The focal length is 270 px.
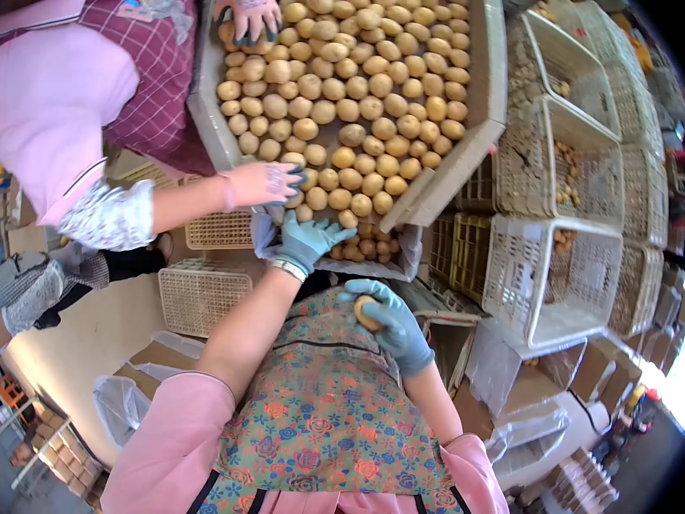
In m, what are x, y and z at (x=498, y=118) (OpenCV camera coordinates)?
(0.305, -0.263, 0.391)

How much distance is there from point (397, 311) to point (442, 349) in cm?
72.8

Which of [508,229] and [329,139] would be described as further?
[508,229]

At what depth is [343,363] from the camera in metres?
0.429

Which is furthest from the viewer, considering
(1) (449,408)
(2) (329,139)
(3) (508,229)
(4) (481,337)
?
(4) (481,337)

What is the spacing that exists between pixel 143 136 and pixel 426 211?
1.772 ft

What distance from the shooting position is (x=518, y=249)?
0.659m

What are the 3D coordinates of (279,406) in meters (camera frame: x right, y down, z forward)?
(-0.072, 0.178, 0.272)

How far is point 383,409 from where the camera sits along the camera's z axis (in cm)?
30.3

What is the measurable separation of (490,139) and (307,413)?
0.535m

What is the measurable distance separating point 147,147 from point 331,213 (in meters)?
0.430

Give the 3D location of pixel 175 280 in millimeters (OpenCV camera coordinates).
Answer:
(-800, 111, 1096)

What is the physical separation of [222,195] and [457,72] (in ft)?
1.697

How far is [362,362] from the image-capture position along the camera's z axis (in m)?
0.463

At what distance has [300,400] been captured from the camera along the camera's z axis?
29.0 centimetres

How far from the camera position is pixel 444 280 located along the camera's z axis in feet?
4.006

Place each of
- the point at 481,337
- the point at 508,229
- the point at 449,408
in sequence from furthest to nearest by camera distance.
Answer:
the point at 481,337 → the point at 508,229 → the point at 449,408

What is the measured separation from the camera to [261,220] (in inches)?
26.44

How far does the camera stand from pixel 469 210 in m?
1.001

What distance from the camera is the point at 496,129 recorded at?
0.403 m

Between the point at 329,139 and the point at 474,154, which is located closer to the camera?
the point at 474,154

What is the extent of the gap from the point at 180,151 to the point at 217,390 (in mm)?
503
